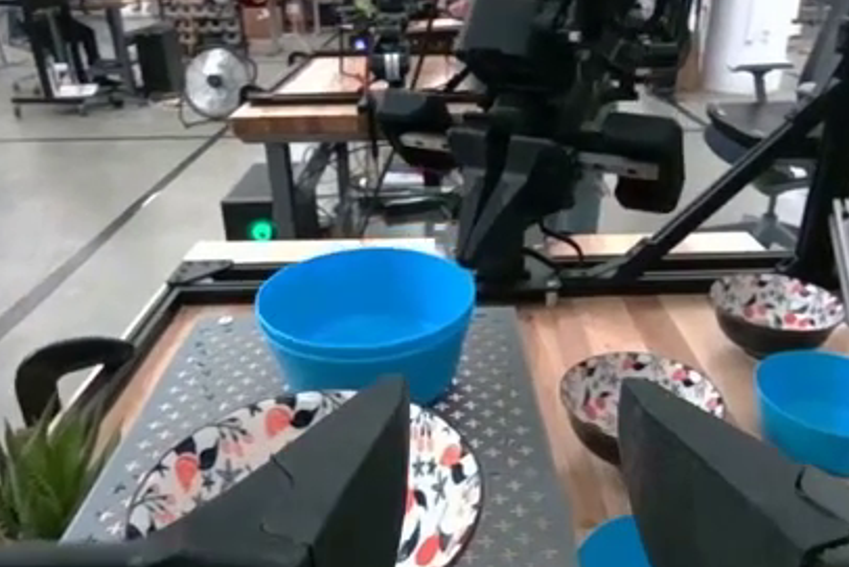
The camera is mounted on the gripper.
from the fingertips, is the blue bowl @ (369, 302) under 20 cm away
No
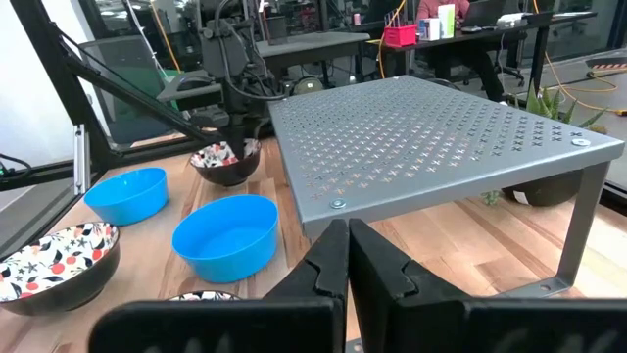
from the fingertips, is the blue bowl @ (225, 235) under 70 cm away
Yes
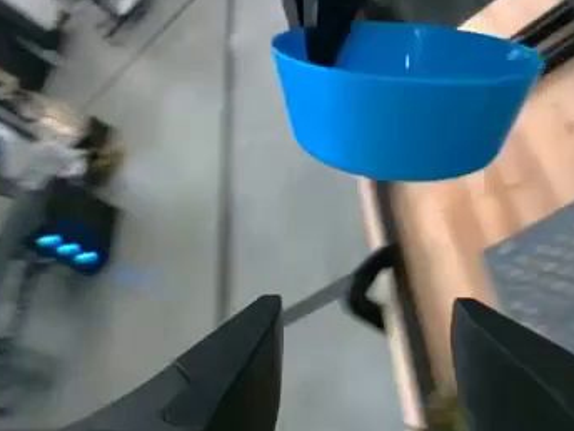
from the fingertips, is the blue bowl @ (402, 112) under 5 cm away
No
